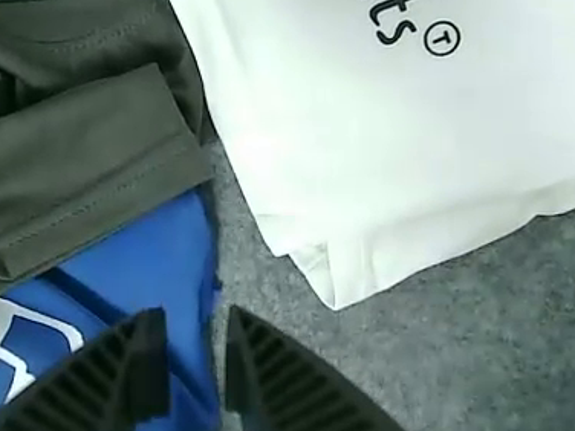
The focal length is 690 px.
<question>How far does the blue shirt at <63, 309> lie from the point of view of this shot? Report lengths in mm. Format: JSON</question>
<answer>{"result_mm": 229}</answer>
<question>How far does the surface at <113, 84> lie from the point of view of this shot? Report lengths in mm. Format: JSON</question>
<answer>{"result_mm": 221}</answer>
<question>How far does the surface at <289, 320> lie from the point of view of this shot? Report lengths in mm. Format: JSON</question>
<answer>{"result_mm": 265}</answer>
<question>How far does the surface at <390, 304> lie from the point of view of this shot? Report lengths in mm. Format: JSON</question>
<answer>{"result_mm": 264}</answer>
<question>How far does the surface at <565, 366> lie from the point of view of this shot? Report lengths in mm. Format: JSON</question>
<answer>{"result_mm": 265}</answer>
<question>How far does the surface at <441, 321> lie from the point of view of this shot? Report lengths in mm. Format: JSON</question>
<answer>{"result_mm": 264}</answer>
